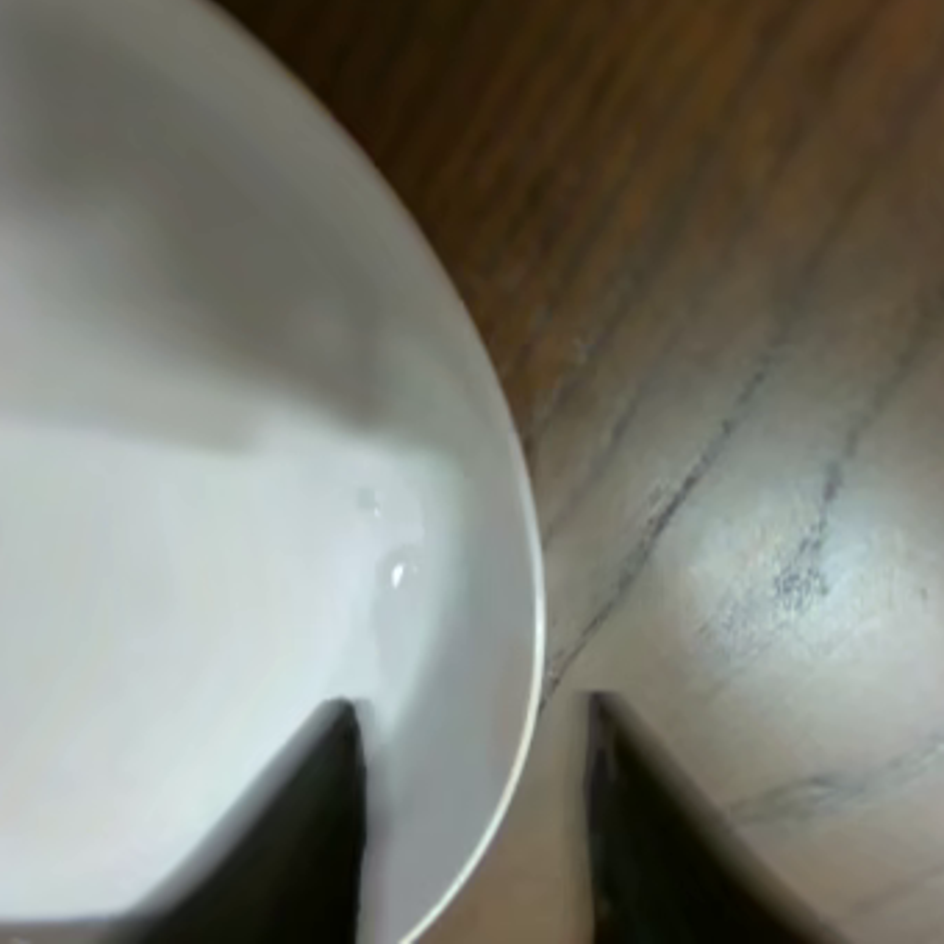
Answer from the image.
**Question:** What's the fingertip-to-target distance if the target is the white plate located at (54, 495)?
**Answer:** about 2.7 inches

